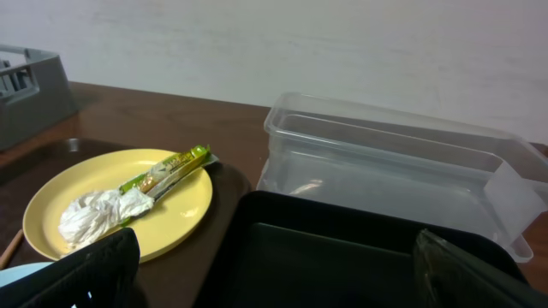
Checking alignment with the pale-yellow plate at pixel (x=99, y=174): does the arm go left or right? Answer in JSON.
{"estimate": "left"}
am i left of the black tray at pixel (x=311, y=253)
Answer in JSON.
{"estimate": true}
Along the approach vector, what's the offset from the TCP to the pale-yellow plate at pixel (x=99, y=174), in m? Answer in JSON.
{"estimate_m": 0.234}
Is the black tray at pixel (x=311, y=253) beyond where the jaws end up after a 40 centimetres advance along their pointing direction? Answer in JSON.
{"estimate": false}
